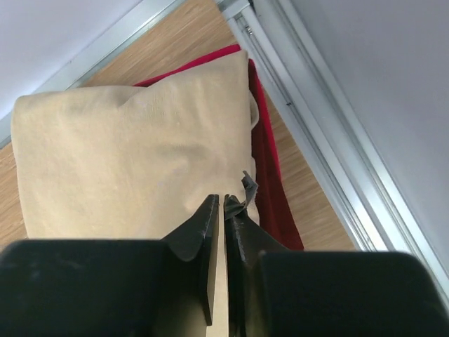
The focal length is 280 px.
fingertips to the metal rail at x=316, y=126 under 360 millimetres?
yes

